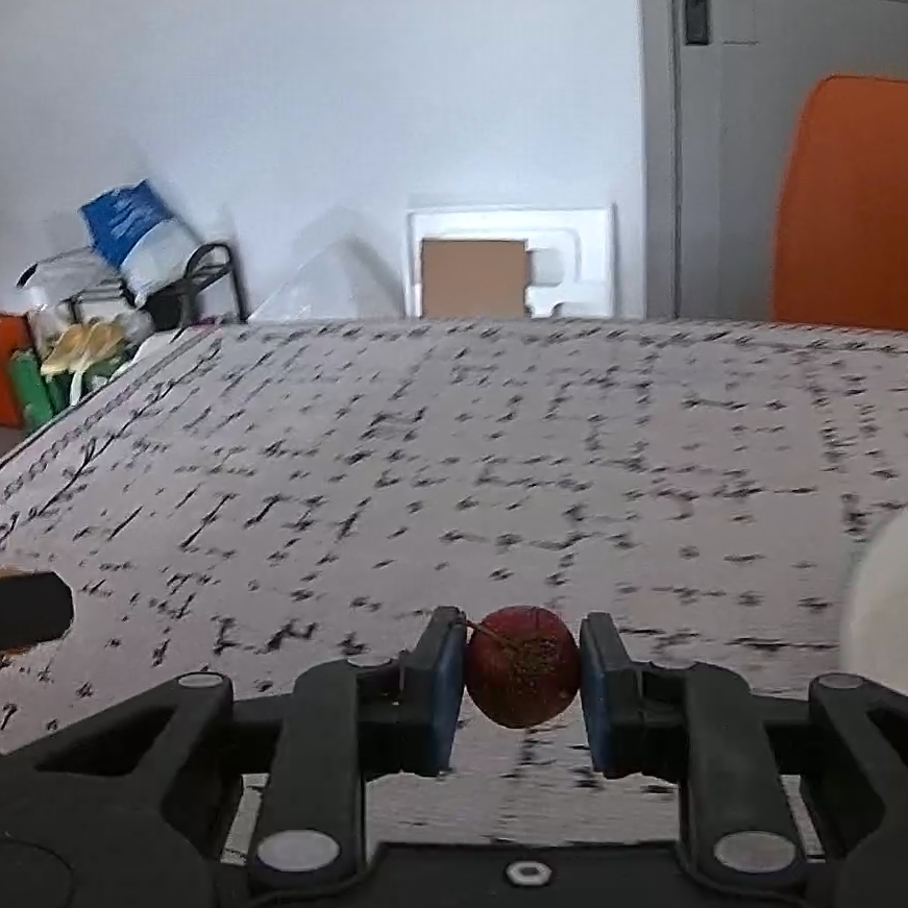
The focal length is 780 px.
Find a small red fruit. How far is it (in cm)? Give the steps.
Position in the image: (520, 649)
Edge pixels: (522, 607), (522, 728)
Span in pixels = 728 - 607 = 121 px
True span ≈ 2.0 cm
Distance from the camera = focal length × true span / span in pixels = 780 × 2.0 / 121 = 12.9 cm
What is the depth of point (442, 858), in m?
0.06
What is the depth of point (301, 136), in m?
1.69
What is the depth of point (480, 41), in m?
1.51
